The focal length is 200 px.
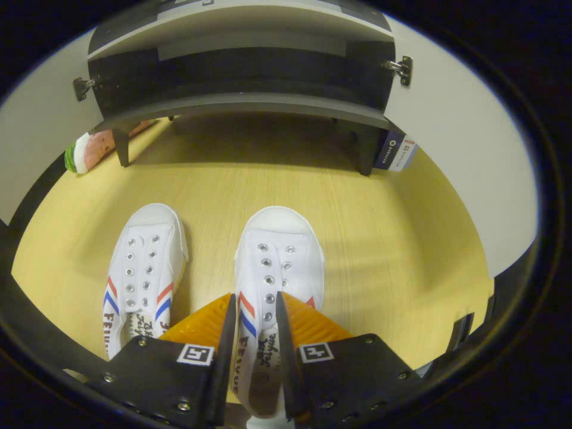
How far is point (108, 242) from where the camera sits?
0.602ft

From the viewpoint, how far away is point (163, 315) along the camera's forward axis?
0.375 ft

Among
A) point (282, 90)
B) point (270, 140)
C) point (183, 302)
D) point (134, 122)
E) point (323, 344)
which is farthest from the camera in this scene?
point (270, 140)

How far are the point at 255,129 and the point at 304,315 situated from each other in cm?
40.5

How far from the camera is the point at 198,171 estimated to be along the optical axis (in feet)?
0.930

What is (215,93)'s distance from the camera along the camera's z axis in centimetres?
23.0

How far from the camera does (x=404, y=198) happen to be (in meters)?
0.295

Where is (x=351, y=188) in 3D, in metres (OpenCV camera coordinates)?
(0.106, -0.046, 0.290)

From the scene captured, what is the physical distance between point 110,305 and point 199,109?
29.0cm

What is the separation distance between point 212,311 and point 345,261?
6.33 inches

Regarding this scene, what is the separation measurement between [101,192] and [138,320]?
0.296 meters

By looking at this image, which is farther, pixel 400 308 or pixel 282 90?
pixel 282 90

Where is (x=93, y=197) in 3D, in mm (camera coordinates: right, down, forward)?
(-368, -43, 226)

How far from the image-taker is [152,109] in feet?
0.635

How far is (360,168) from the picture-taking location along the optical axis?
1.024ft

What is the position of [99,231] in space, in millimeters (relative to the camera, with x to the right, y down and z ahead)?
(-290, 29, 190)

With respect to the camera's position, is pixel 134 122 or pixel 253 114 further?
pixel 253 114

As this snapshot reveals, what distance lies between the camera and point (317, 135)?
38.7 centimetres

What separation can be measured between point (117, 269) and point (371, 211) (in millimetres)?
332

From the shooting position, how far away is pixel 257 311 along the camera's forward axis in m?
0.124

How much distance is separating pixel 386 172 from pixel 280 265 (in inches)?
11.97

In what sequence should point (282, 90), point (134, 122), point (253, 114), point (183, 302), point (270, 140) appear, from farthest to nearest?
1. point (253, 114)
2. point (270, 140)
3. point (282, 90)
4. point (134, 122)
5. point (183, 302)

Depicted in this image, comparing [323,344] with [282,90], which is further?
[282,90]
